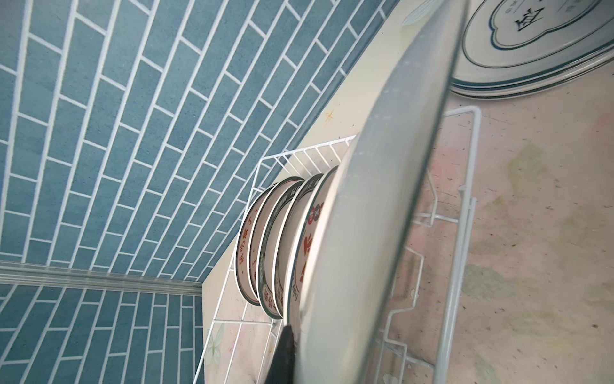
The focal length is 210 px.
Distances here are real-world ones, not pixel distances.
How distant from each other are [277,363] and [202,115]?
495 millimetres

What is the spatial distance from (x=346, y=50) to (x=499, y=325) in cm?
52.1

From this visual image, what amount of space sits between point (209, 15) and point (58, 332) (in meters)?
0.718

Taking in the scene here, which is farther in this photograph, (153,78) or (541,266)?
(153,78)

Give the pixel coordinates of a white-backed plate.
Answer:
(382, 216)

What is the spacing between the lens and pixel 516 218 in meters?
0.214

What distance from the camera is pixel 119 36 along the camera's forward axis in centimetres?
34.8

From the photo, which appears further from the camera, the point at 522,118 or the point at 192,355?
the point at 192,355

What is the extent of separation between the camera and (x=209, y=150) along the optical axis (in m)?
0.509

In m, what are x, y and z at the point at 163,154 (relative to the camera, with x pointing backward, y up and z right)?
(-0.479, 0.115, -0.300)

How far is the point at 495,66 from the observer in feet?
0.757

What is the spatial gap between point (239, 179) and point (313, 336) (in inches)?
21.99

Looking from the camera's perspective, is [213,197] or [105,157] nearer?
[105,157]

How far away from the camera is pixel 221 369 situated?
1.698 feet

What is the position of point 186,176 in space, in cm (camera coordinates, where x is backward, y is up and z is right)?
(-52.8, 7.6, -27.4)

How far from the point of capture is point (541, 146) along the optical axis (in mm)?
215

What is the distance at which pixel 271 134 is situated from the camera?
53.9 centimetres

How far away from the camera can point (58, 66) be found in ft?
1.130
